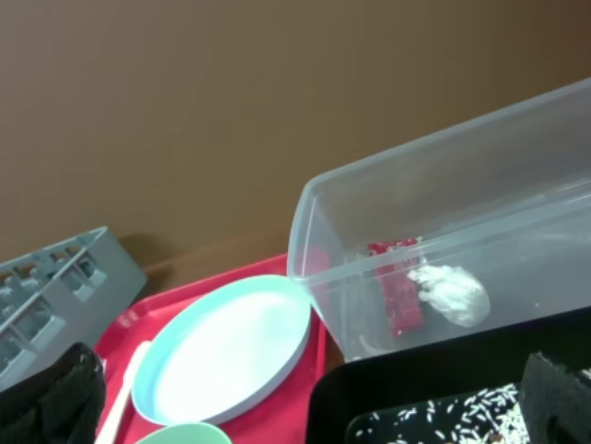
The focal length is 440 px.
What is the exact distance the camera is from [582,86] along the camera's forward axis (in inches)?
14.49

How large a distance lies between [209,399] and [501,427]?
0.233 m

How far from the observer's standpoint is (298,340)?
1.265 feet

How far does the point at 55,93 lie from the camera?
605 millimetres

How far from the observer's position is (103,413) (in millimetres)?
424

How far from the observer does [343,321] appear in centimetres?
30.5

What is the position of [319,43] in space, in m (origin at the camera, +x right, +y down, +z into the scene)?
(0.030, -0.222, 0.534)

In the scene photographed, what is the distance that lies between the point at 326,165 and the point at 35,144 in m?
0.427

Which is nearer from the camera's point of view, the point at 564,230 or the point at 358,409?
the point at 564,230

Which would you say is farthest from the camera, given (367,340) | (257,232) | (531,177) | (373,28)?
(257,232)

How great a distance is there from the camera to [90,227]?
70.4 centimetres

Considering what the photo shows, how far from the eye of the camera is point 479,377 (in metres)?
0.276

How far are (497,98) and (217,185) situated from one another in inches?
15.75

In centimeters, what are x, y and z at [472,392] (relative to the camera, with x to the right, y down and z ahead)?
(11.6, 11.1, 28.0)

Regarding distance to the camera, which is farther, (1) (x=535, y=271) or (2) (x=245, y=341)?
(2) (x=245, y=341)

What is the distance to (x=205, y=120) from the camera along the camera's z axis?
0.598 m

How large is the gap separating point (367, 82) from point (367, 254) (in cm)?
23.2

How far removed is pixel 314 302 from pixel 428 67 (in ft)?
1.231

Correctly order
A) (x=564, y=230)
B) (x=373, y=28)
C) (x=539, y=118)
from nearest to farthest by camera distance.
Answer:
(x=564, y=230) < (x=539, y=118) < (x=373, y=28)

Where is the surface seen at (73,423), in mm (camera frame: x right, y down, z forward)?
(-43, 39, 85)

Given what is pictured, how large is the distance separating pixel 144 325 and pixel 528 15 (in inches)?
23.41

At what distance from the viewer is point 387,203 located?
43.8 cm

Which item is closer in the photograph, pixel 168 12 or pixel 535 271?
pixel 535 271
